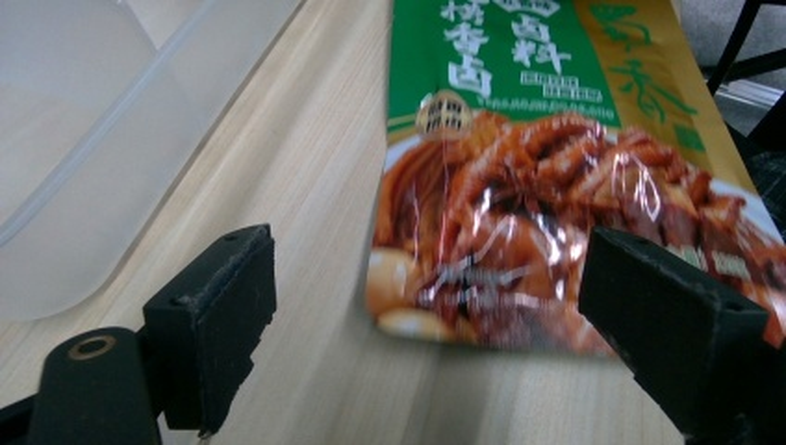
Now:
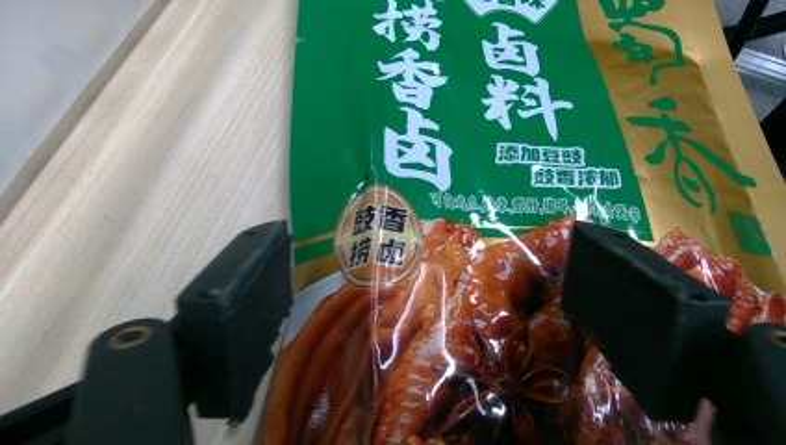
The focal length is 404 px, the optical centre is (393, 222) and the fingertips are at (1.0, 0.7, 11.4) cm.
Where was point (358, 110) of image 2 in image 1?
[431, 53]
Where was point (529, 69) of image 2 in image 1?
[542, 37]
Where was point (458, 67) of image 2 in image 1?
[496, 34]
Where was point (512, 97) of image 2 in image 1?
[531, 51]
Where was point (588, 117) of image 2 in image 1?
[581, 64]
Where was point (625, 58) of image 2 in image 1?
[608, 37]
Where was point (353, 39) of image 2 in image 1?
[427, 18]
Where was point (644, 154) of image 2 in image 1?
[617, 86]
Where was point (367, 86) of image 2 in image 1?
[437, 41]
